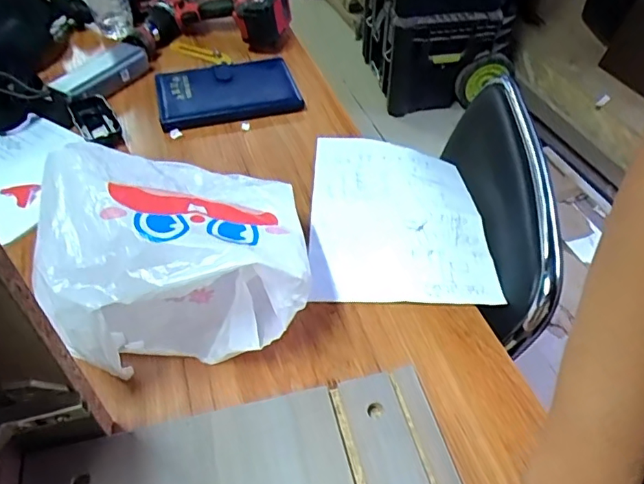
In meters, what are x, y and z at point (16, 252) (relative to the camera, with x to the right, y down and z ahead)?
(-0.360, 0.013, 0.621)

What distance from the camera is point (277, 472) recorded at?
41.4 centimetres

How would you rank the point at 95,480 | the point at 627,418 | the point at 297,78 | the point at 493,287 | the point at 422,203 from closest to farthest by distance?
the point at 627,418 → the point at 95,480 → the point at 493,287 → the point at 422,203 → the point at 297,78

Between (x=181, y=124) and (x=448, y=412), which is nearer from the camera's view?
(x=448, y=412)

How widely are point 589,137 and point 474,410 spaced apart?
1.59m

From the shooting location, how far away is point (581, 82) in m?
1.93

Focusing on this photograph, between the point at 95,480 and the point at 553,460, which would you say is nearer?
the point at 553,460

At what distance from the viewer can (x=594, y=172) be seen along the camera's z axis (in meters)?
1.74

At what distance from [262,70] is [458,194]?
1.221 ft

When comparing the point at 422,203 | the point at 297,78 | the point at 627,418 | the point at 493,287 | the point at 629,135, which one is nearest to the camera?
the point at 627,418

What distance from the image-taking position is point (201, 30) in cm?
94.6

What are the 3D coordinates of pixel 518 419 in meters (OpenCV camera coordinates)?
(0.172, 0.155, 0.463)

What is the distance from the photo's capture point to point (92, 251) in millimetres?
430

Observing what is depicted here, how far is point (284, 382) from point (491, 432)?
0.612 ft

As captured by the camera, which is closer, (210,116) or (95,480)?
(95,480)

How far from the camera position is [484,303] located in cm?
54.8

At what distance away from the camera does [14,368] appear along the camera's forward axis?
358 millimetres

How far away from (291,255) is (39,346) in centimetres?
20.0

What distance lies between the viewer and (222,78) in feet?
2.69

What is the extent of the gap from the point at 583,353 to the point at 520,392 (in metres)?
0.16

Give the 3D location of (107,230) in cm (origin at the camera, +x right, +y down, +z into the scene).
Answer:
(-17.5, -0.9, 43.0)

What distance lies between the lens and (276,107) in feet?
2.56

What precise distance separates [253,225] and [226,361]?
136 millimetres
